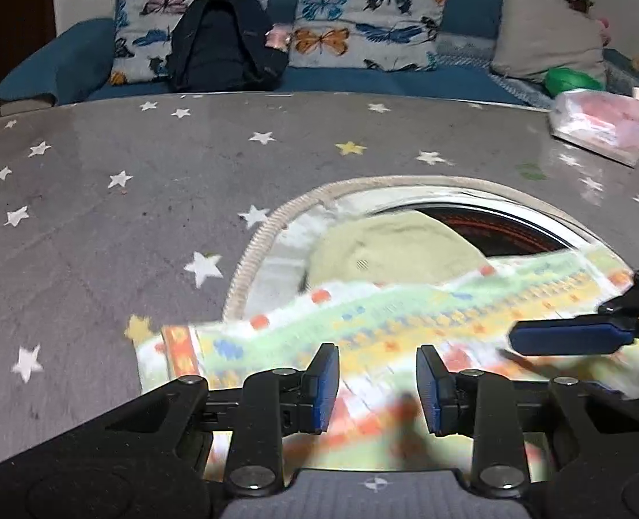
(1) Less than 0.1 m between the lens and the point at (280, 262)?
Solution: No
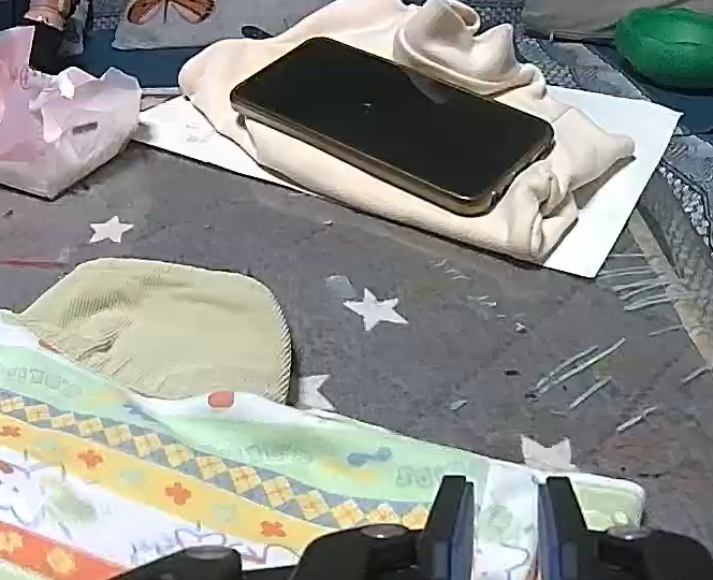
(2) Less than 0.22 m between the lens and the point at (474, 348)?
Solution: No
